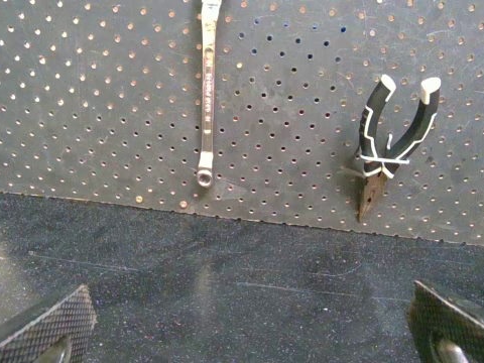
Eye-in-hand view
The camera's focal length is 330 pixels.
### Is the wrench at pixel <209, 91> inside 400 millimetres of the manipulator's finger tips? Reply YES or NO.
YES

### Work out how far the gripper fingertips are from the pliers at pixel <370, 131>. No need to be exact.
236 millimetres

